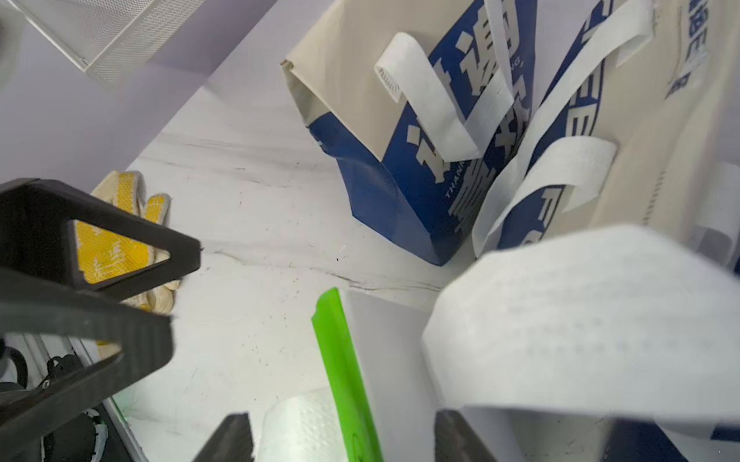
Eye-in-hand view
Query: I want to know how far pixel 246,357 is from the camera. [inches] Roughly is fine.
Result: Depth: 16 inches.
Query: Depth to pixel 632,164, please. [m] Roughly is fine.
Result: That's 0.15 metres.
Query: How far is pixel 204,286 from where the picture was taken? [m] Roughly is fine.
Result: I'd say 0.45 metres.
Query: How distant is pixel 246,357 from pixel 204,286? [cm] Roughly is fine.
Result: Just about 10 centimetres.
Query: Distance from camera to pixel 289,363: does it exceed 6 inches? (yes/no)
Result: yes
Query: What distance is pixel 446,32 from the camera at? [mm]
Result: Looks like 259 millimetres.
